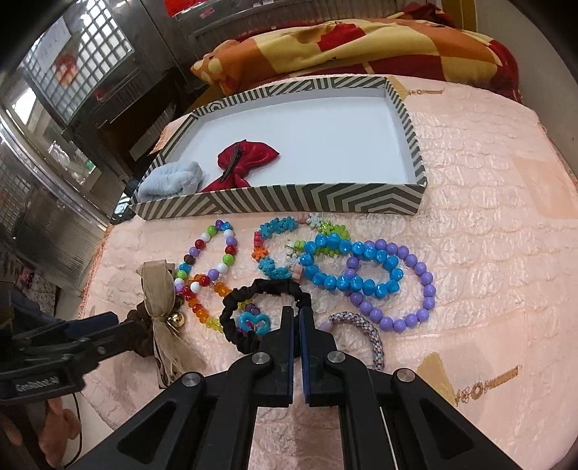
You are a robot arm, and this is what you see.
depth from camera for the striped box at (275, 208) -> 18.9 cm
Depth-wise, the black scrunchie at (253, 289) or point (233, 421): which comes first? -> Point (233, 421)
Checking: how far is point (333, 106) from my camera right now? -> 25.4 cm
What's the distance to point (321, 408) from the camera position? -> 11.9 cm
